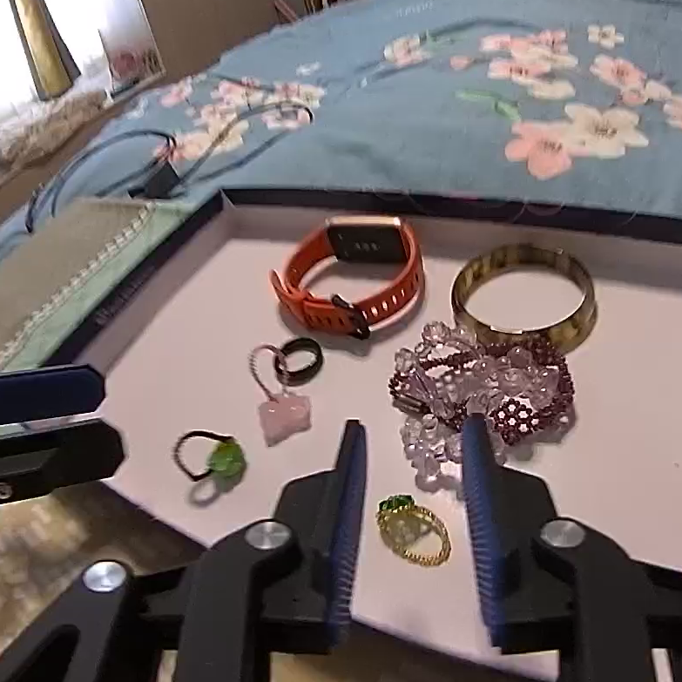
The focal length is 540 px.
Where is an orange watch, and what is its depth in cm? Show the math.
Pixel: (347, 238)
Edge pixels: (297, 320), (410, 228)
Size in pixels = √((410 − 297)² + (320 − 228)²) = 146 px
Actual size ≈ 6.8 cm
Distance from the camera = focal length × actual size / size in pixels = 540 × 6.8 / 146 = 25.2 cm
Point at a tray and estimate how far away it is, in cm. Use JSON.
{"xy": [671, 462], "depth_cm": 16.3}
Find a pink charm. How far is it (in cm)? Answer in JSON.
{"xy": [284, 415], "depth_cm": 20.2}
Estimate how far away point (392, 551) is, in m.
0.159
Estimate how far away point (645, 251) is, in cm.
22.3
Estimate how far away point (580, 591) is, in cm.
6.3
